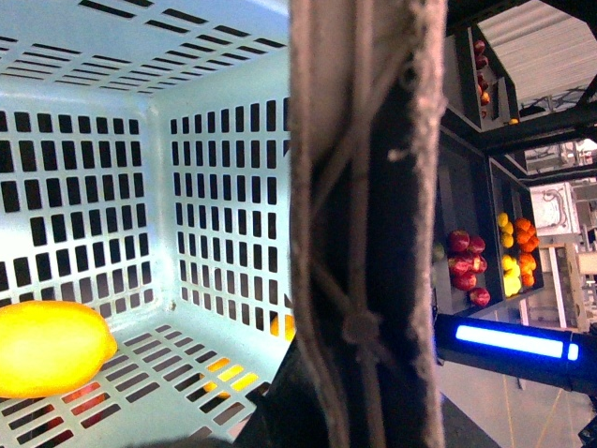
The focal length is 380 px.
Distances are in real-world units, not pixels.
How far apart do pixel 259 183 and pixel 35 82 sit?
163 mm

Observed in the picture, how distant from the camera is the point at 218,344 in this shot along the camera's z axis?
31.0cm

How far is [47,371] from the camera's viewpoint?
0.219 meters

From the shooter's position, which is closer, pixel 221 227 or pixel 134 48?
pixel 134 48

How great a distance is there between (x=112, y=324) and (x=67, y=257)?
0.070m

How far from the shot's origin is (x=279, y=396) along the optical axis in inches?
2.35

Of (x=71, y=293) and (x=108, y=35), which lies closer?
(x=108, y=35)

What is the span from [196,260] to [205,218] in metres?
0.042

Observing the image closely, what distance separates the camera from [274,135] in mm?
258

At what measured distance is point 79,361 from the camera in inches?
9.08

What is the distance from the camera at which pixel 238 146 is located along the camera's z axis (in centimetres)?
27.9

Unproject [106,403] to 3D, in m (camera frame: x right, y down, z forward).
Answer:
(-0.130, 0.121, 0.249)

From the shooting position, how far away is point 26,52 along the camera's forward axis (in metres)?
0.190

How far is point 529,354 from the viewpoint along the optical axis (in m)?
0.372

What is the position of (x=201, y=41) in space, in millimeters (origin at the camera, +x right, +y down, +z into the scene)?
(-51, -96, 197)

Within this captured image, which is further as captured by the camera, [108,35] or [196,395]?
[196,395]

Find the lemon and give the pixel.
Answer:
(50, 349)

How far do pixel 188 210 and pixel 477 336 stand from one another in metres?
0.342
